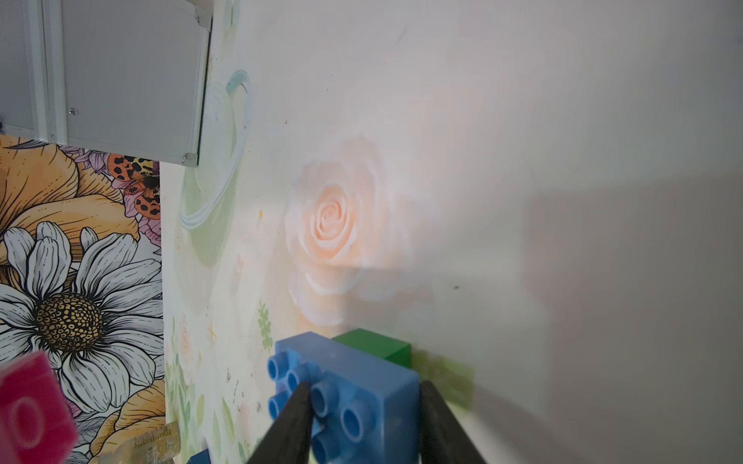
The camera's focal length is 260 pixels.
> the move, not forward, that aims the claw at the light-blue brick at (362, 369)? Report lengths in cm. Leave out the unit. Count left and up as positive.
0.2, 0.3
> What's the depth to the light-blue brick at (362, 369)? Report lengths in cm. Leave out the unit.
9.9
